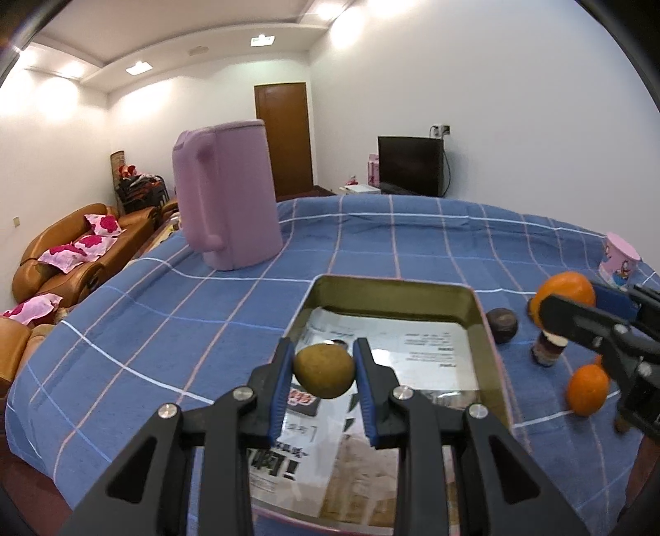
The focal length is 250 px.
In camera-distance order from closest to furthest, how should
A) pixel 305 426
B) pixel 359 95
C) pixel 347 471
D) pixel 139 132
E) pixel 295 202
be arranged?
pixel 347 471
pixel 305 426
pixel 295 202
pixel 359 95
pixel 139 132

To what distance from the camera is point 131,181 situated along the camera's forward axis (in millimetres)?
2744

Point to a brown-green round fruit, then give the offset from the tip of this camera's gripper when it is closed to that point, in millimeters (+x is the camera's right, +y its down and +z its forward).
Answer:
(325, 372), offset (1, 3, -30)

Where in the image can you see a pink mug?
(619, 260)

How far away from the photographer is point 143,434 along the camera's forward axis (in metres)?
0.05

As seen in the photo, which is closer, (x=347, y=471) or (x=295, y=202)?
(x=347, y=471)

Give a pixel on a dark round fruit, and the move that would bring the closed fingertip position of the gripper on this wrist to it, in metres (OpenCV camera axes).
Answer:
(501, 326), offset (0.170, 0.007, 0.062)

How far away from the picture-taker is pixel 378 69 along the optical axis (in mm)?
1725

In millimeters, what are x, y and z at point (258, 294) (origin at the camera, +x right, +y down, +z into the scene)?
(-78, 15, 295)

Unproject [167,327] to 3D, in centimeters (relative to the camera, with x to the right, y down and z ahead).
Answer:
(-17.7, 5.2, 24.4)

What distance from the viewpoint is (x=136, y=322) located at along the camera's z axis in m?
0.24

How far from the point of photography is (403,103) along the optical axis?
165.5 cm

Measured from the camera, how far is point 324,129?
11.060ft

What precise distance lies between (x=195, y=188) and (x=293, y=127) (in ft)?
14.17

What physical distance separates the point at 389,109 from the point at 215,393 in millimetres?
2469

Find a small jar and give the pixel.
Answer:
(547, 351)

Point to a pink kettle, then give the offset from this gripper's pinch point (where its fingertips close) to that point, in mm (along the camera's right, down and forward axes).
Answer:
[227,194], offset (-129, -153, 179)

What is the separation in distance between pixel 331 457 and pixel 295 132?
455.6cm

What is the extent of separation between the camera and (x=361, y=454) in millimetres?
132

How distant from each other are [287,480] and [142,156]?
4.67 meters

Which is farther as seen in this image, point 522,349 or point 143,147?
point 143,147

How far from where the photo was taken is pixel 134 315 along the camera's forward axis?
0.25 metres

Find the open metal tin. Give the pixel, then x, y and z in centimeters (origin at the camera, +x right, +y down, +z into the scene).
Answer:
(392, 291), at (6.4, 0.9, 22.6)
